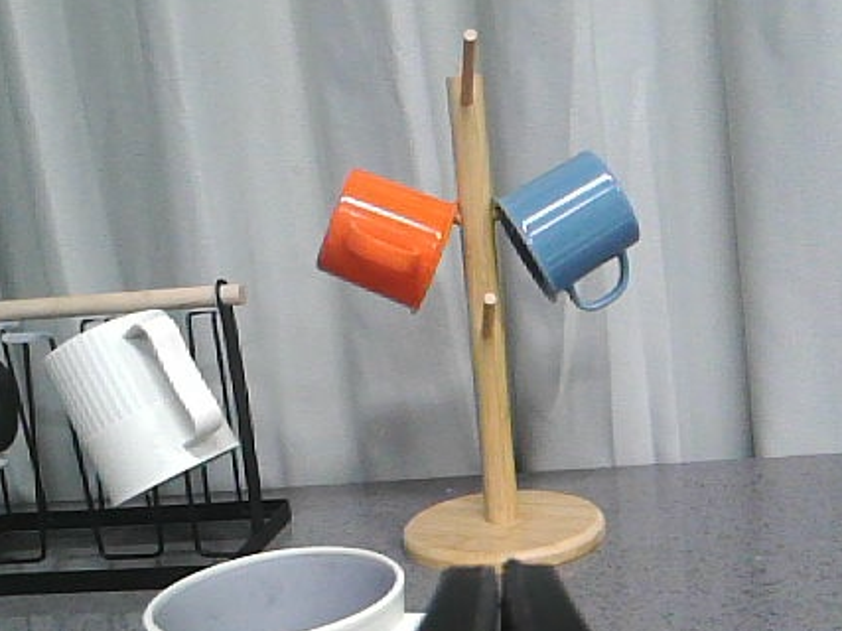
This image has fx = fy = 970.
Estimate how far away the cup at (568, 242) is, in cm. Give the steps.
Real size ≈ 7.3 cm
Edge pixels: (528, 266), (630, 207)
Size in the image = √((630 − 528)² + (266 − 207)²) = 118 px
Depth = focal length × real size / size in the image = 970 × 7.3 / 118 = 60.0 cm
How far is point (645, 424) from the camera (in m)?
0.783
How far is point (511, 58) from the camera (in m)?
0.743
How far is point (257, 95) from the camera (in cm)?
76.6
